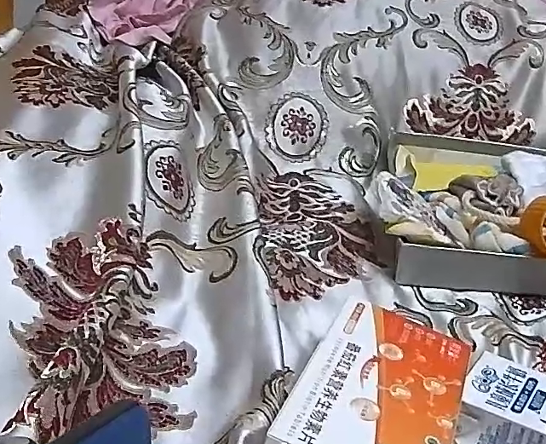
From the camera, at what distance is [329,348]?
0.981 feet

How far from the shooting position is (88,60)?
2.120ft

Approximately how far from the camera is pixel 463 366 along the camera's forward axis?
1.014 ft

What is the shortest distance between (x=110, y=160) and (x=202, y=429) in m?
0.192

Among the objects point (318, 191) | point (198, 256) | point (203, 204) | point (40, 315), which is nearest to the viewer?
point (40, 315)

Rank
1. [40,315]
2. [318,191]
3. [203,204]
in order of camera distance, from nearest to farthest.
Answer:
[40,315]
[203,204]
[318,191]

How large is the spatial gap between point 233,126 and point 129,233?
270mm

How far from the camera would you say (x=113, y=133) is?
1.485 feet

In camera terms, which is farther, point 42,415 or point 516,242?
point 516,242

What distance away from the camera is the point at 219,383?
0.318m

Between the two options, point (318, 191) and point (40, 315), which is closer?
point (40, 315)

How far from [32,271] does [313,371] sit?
0.491 ft

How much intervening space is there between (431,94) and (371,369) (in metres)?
0.456

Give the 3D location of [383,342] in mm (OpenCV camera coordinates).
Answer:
(55, 60, 312)

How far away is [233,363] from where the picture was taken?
1.087ft

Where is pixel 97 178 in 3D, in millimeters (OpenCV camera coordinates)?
(-111, -28, 392)

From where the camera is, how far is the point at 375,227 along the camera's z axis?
1.696 feet

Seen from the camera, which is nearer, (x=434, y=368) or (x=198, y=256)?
(x=434, y=368)

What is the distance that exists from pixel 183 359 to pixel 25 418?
0.362 feet

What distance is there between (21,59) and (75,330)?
0.375 metres

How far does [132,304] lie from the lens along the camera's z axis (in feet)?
1.146

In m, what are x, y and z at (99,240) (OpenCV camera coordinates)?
(-0.096, 0.010, 0.342)

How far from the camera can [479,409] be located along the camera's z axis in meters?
0.312
